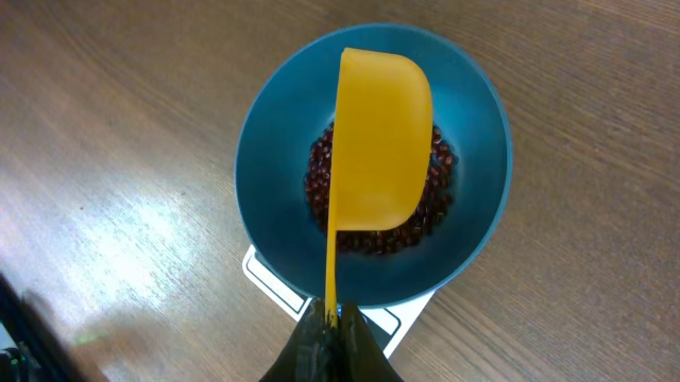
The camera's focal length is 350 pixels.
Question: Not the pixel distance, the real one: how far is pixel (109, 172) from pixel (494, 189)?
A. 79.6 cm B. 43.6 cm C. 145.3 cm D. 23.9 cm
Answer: B.

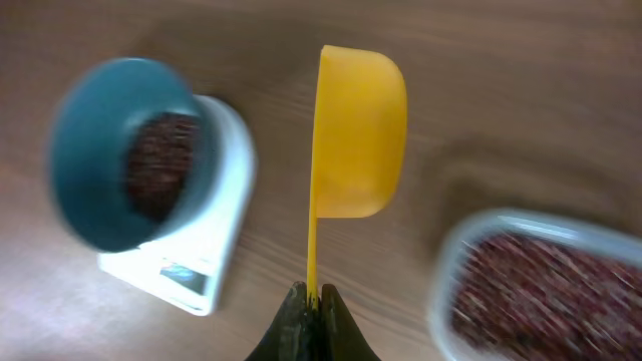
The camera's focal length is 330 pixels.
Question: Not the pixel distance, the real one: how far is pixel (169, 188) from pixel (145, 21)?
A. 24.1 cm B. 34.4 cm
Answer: A.

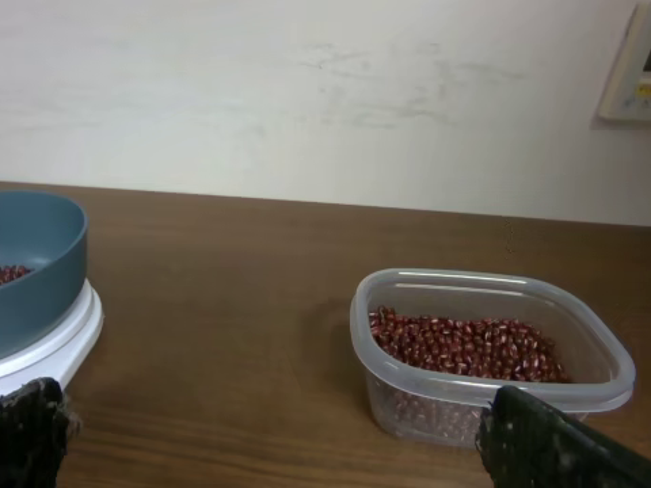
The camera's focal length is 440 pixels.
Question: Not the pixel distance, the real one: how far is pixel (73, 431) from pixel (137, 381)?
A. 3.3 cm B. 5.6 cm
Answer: B.

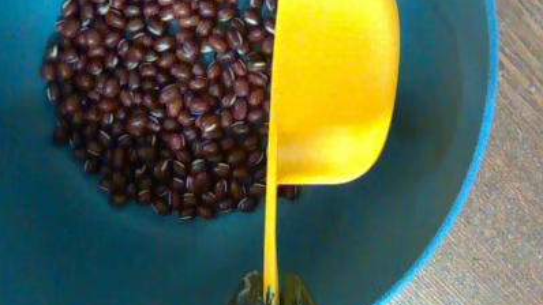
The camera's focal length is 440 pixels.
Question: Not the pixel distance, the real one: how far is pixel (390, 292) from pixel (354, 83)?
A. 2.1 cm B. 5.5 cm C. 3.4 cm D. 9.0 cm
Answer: B.

